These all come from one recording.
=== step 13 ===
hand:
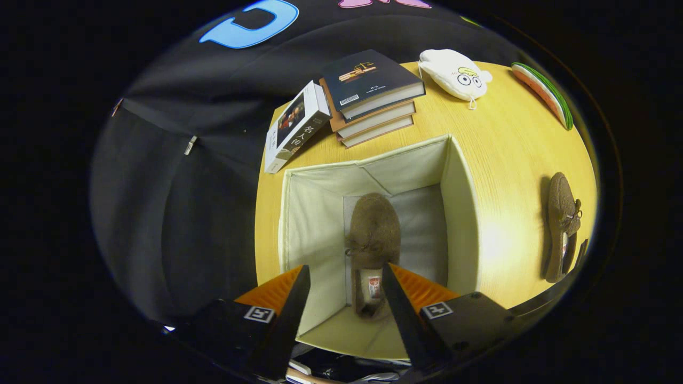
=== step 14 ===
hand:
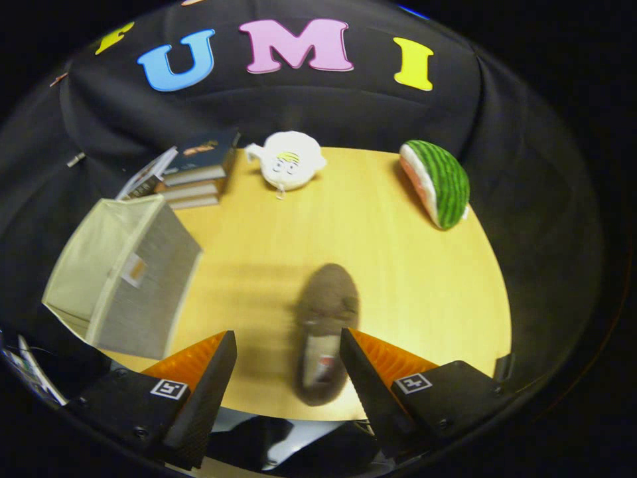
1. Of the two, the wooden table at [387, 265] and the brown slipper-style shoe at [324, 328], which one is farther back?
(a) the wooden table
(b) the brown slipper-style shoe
(a)
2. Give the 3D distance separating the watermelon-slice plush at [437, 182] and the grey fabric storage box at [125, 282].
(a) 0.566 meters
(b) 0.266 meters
(a)
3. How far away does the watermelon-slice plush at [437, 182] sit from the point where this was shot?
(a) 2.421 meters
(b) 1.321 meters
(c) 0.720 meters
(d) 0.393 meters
(d)
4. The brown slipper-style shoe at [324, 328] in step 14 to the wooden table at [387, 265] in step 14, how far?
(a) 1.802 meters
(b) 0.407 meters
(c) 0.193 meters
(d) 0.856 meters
(c)
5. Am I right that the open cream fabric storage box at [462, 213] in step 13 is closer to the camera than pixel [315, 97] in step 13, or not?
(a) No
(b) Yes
(b)
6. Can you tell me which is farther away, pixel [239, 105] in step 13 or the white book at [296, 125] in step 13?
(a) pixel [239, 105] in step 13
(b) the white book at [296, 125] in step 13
(a)
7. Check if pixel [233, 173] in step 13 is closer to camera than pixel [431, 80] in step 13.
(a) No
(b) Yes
(a)
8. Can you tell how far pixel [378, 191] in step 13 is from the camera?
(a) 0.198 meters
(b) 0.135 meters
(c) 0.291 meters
(c)
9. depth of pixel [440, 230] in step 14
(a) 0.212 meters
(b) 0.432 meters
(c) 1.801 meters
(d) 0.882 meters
(b)
